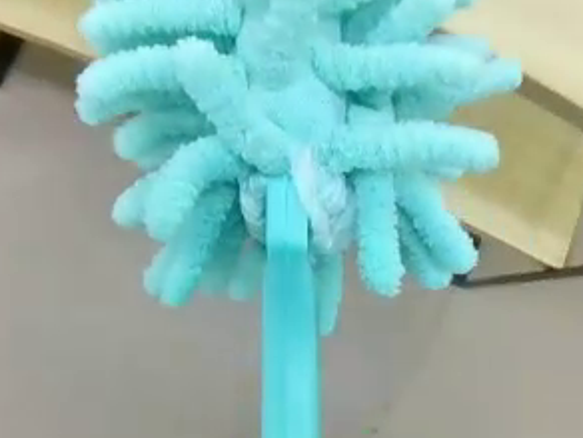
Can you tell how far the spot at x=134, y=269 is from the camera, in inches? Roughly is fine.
Somewhere near 20 inches.
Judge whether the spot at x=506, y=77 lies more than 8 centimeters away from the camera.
Yes
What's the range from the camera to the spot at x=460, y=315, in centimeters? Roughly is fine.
Approximately 55 centimeters.
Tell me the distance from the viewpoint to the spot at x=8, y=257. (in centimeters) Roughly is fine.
Estimated at 51 centimeters.
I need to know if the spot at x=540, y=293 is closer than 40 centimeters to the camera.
No
